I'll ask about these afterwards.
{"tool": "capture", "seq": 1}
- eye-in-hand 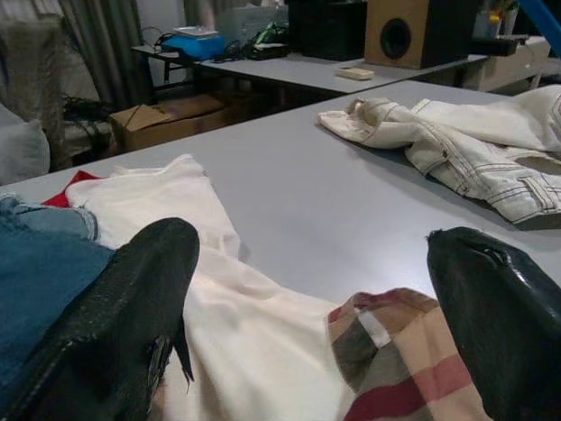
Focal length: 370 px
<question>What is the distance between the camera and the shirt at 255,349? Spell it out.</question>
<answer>Nine inches</answer>
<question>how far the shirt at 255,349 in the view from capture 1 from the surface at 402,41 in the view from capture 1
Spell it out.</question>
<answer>Forty-one inches</answer>
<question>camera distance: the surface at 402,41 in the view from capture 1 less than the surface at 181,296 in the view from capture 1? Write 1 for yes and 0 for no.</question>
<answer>0</answer>
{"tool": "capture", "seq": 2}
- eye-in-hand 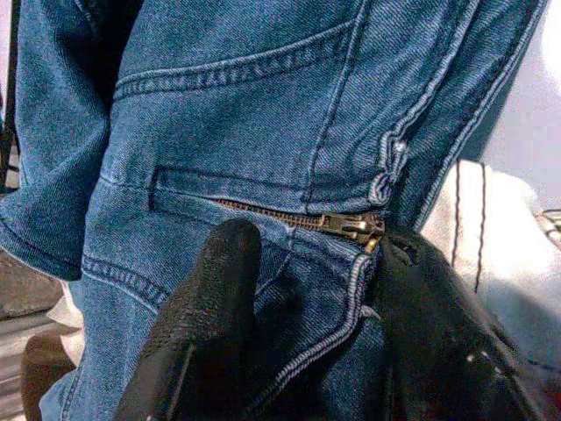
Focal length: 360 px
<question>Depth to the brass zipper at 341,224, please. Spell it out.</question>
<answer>Four inches</answer>
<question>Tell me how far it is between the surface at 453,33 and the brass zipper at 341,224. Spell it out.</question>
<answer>Two inches</answer>
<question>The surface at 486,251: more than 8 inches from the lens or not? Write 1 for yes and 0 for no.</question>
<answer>0</answer>
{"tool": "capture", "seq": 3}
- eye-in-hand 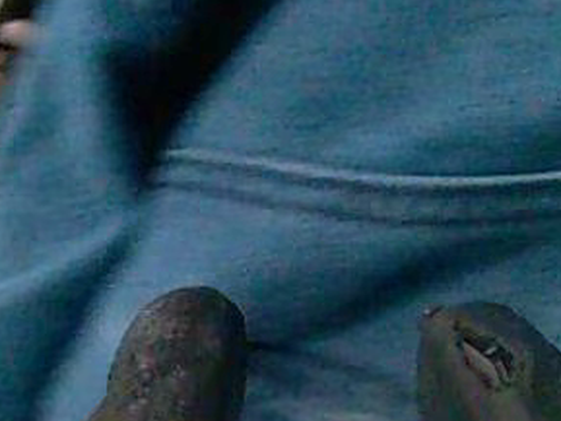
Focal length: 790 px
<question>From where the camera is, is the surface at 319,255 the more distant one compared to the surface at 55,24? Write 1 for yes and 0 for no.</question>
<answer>0</answer>
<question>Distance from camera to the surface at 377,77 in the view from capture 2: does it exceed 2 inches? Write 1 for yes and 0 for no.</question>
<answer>1</answer>
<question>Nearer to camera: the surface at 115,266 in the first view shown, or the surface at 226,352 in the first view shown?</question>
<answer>The surface at 115,266 in the first view shown</answer>
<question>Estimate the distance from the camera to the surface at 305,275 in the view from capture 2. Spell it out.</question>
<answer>Four inches</answer>
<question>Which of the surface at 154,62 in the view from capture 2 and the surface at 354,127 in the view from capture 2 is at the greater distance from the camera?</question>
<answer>The surface at 154,62 in the view from capture 2</answer>
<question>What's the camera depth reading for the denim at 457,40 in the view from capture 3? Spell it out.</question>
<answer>Five inches</answer>
